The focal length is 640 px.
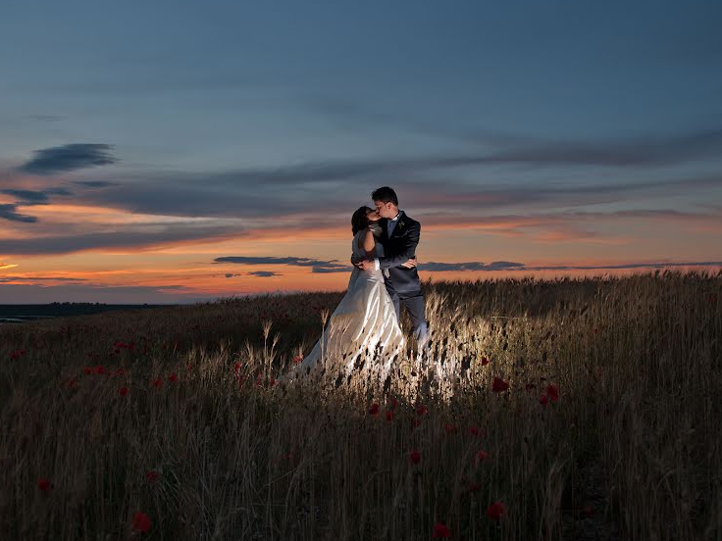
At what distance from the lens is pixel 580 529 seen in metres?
3.75

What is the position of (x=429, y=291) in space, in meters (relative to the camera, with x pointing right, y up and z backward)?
(1.73, -0.54, -16.26)

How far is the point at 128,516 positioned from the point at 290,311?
12.5 metres

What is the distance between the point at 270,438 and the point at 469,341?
3550 millimetres

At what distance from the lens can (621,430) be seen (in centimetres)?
424

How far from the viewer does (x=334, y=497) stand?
4017mm

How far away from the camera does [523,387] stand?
5.63m

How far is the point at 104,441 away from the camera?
15.8 ft

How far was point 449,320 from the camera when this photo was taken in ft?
33.1

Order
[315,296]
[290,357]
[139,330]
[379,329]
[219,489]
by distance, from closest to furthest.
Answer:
[219,489] < [379,329] < [290,357] < [139,330] < [315,296]

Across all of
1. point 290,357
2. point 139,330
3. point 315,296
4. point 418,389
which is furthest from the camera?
point 315,296

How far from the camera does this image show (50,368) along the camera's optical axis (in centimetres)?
838

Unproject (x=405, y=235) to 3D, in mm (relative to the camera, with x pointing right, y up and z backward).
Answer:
(573, 446, -8205)

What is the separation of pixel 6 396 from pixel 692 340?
24.9 feet

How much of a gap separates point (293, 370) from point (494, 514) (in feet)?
15.3

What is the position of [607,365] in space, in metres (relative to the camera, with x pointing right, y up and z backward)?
(2.47, -0.95, -6.40)

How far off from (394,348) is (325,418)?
2.88 meters

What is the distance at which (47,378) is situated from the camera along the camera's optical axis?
25.3 feet

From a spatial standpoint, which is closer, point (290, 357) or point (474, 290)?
point (290, 357)

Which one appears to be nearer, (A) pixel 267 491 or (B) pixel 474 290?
(A) pixel 267 491

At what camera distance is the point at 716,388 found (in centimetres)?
563

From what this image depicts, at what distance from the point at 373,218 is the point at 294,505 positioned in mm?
4793

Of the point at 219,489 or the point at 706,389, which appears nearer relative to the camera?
the point at 219,489
